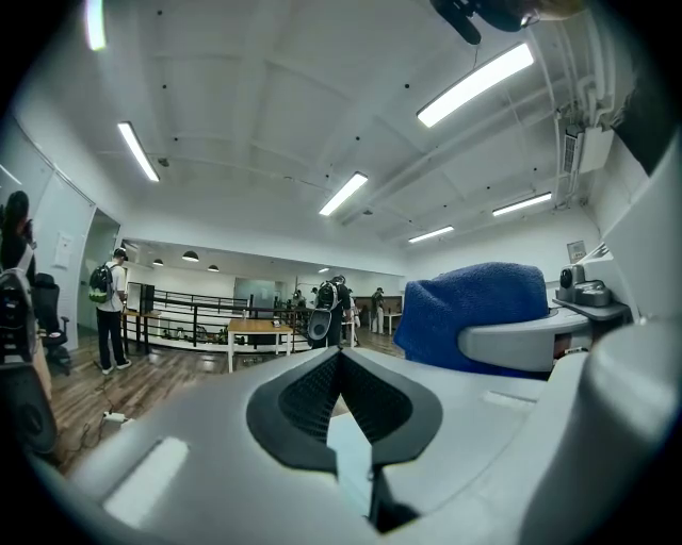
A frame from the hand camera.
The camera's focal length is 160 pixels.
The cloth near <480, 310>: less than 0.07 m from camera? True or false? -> false
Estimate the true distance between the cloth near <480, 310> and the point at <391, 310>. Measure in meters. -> Somewhere around 6.040 m.
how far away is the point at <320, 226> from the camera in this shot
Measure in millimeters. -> 4115 mm, roughly.
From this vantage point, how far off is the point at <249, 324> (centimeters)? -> The depth is 246.3 cm.
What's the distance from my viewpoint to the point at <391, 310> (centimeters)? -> Looks like 566.8 cm.
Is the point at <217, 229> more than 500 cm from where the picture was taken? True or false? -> false
